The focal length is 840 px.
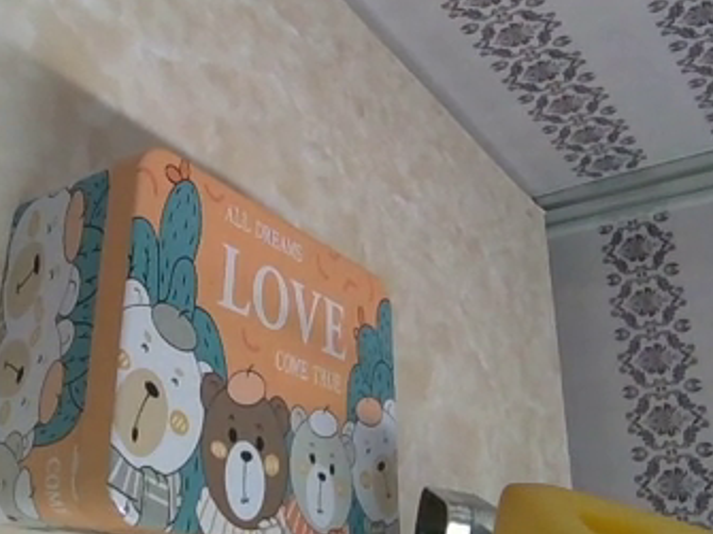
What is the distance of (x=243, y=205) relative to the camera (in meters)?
0.325

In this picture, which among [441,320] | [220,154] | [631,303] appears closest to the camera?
[220,154]

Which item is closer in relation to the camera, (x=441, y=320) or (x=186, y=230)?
(x=186, y=230)

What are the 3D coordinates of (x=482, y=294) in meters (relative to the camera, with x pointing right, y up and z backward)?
(0.101, -0.022, -0.725)

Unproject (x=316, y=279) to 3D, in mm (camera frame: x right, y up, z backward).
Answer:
(-18, -5, -360)

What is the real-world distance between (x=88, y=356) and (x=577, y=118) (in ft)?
2.230

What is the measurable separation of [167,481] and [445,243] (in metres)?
0.449

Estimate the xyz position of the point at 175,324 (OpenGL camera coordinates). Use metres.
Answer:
(-0.061, -0.019, -0.277)

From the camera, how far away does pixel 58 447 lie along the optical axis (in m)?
0.254

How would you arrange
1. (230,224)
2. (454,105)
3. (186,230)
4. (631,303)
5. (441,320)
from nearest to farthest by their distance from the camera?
(186,230) → (230,224) → (441,320) → (454,105) → (631,303)

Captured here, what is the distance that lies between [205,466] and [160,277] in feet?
0.210

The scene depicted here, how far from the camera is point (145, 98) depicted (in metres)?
0.400

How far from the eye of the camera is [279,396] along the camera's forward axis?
32.1 cm

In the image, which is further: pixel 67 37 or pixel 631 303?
pixel 631 303

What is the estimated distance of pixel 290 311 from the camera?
1.110ft

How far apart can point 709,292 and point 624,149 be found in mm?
160

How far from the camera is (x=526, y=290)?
2.700 feet

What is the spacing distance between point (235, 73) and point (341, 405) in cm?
21.4

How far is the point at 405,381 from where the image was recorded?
57.1cm

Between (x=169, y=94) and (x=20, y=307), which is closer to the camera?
(x=20, y=307)

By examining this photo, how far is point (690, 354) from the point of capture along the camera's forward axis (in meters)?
0.867

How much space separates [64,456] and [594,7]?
599 mm

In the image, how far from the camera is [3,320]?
296mm
